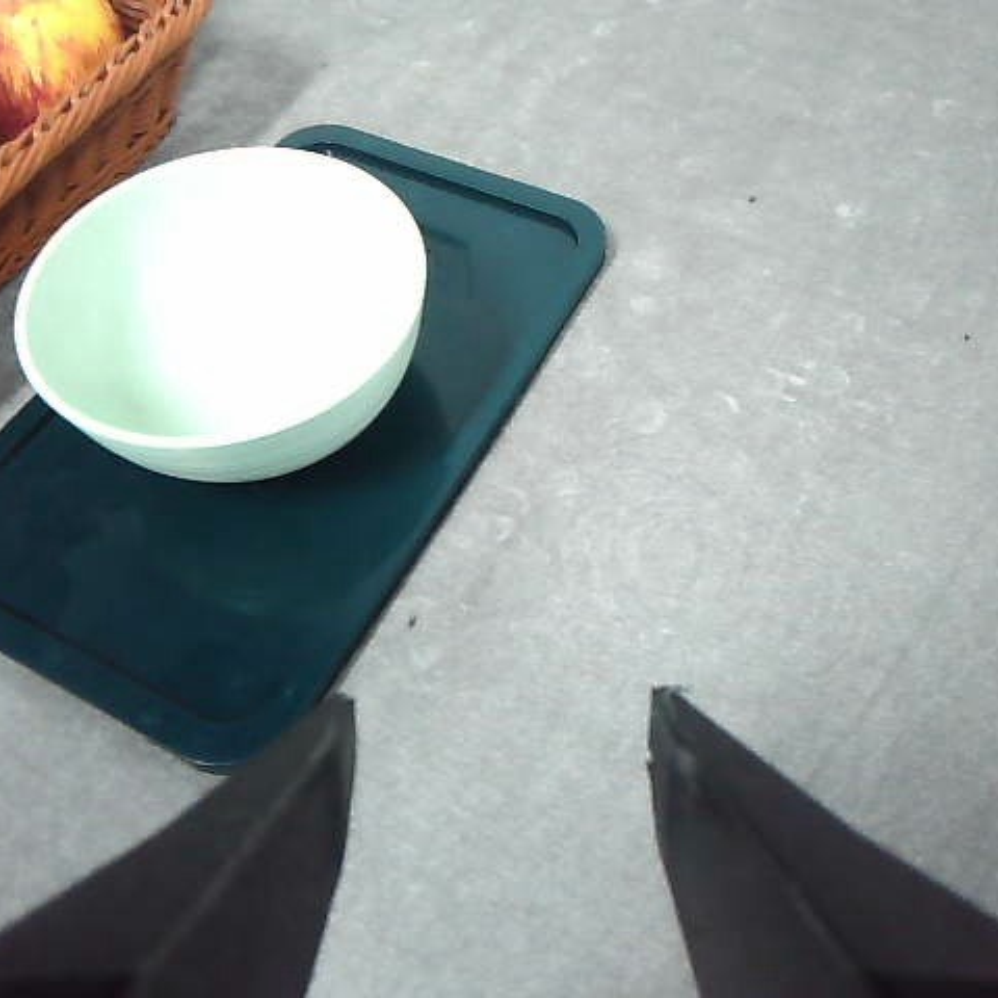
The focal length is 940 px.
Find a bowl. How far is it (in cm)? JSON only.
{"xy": [219, 312], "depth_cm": 35.9}
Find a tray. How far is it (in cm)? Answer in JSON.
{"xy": [196, 608], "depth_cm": 31.2}
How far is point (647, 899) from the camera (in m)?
0.26
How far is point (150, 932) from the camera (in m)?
0.07
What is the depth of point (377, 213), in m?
0.33
